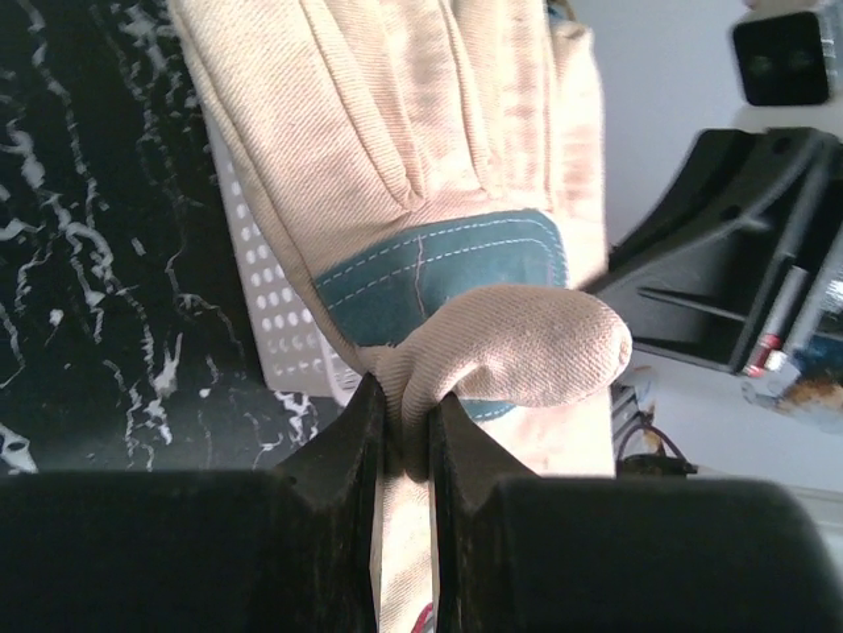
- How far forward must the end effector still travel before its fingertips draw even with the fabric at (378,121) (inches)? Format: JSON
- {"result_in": 1.6}
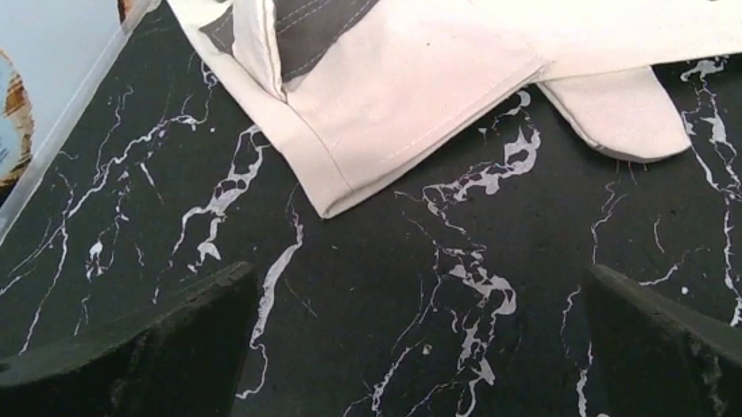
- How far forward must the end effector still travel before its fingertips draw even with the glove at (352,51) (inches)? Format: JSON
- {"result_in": 6.1}
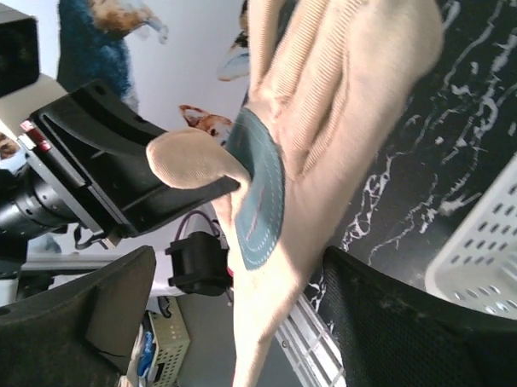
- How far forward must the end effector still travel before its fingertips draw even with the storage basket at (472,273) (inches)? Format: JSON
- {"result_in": 1.5}
